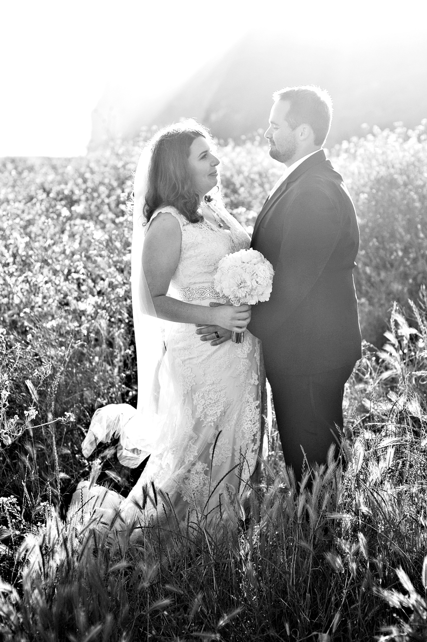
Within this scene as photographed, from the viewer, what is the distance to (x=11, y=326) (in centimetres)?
436

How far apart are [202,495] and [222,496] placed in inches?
6.9

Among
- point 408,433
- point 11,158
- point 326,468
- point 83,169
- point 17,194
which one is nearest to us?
point 408,433

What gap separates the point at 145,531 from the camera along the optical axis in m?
2.61

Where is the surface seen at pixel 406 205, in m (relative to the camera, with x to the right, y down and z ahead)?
(2.43, -1.45, 7.36)

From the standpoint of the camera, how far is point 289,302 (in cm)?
302

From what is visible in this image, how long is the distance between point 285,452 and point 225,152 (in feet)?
40.4

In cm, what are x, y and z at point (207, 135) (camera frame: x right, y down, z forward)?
(-3, -106, 335)

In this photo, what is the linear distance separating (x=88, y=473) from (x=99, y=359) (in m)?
0.78

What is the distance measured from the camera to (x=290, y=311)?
304 cm

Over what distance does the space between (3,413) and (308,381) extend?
1567 millimetres

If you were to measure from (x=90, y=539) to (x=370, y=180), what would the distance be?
23.6 ft

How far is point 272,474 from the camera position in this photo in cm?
229

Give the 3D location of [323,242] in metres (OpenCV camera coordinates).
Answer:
(0.55, -0.39, 2.93)

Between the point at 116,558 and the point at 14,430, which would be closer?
the point at 116,558

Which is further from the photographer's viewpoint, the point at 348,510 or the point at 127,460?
the point at 127,460

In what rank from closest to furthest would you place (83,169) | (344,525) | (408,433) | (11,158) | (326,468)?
1. (344,525)
2. (408,433)
3. (326,468)
4. (83,169)
5. (11,158)

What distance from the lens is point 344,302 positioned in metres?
3.16

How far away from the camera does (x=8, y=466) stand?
3.59 metres

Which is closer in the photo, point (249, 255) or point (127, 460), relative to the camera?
point (249, 255)

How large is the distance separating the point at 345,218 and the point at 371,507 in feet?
4.90

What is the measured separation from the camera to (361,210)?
25.0 ft

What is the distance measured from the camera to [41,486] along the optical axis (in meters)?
3.32
